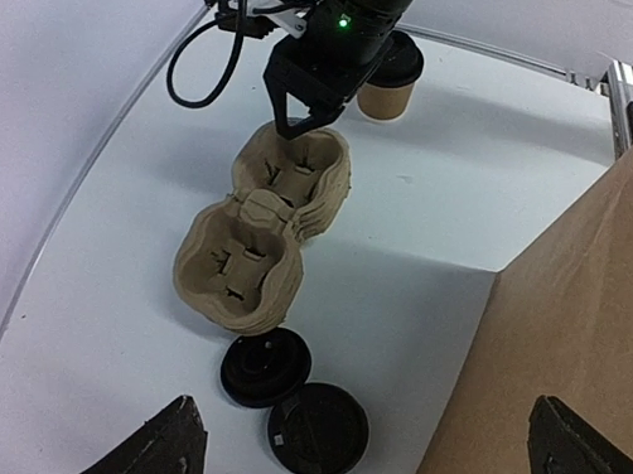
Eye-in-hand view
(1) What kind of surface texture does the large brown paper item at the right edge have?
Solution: Creased and wrinkled
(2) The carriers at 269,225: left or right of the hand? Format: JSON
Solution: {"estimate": "left"}
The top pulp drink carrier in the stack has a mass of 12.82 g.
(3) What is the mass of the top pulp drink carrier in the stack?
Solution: The top pulp drink carrier has a mass of 12.82 g.
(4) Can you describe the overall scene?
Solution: A white work surface holds a stack of two-compartment pulp drink carriers, two round black lids and a brown cup with a black lid. A large brown paper item, which looks like a bag, fills the lower right. A black robotic gripper with a green light and a looping cable reaches in from the top, and two dark fingers show at the bottom corners.
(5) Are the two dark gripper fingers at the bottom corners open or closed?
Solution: Open, spread wide apart
